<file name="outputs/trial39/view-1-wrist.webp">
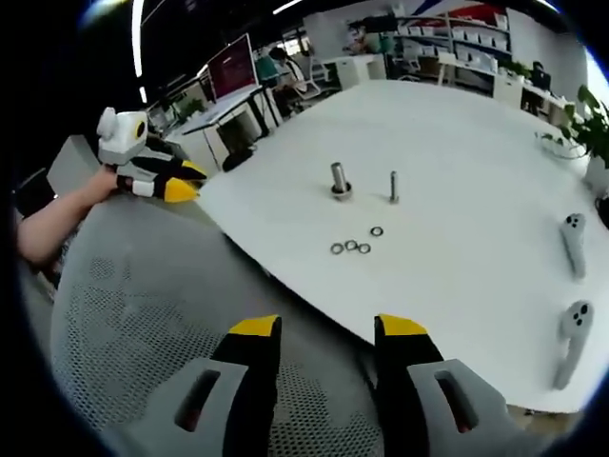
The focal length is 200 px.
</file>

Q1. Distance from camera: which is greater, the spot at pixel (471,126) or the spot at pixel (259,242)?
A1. the spot at pixel (471,126)

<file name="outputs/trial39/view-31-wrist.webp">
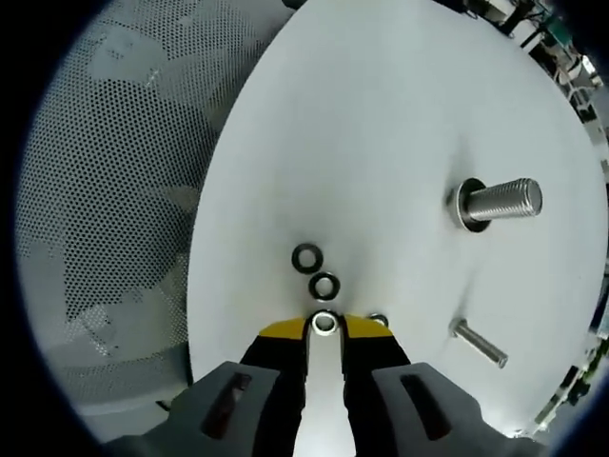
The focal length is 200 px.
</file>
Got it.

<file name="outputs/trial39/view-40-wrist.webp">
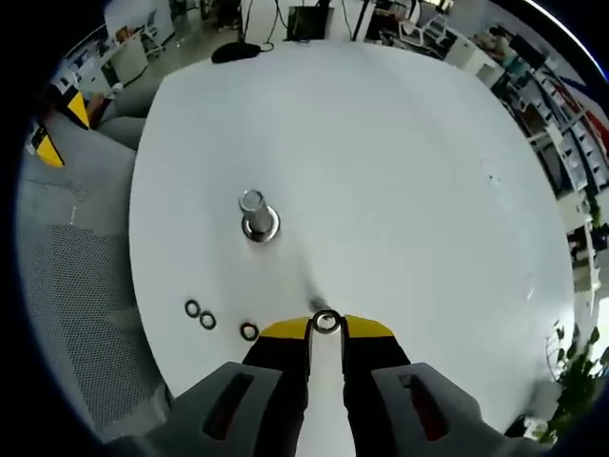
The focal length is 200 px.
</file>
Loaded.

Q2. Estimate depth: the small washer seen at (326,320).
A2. roughly 131 mm

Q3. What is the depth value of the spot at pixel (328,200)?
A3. roughly 214 mm

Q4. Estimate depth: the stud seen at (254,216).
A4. roughly 141 mm

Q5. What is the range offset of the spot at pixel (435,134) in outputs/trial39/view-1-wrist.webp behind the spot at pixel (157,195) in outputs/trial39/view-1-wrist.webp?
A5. roughly 227 mm

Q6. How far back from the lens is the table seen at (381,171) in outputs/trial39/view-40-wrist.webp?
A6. roughly 235 mm

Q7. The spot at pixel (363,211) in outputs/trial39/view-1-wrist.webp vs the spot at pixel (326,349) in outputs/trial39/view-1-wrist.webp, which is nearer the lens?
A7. the spot at pixel (326,349) in outputs/trial39/view-1-wrist.webp

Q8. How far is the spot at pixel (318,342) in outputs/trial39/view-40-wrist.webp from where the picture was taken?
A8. roughly 172 mm

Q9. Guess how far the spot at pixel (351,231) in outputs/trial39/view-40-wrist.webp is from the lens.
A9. roughly 208 mm

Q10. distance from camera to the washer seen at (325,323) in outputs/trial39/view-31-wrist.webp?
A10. roughly 122 mm

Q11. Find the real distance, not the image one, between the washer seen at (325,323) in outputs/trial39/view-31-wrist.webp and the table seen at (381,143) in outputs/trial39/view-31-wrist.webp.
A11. roughly 124 mm

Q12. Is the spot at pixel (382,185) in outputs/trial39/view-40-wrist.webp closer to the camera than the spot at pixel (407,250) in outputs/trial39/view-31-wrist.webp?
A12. no

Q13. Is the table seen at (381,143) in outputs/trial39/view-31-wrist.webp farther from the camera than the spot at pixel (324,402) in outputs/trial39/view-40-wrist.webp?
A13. no

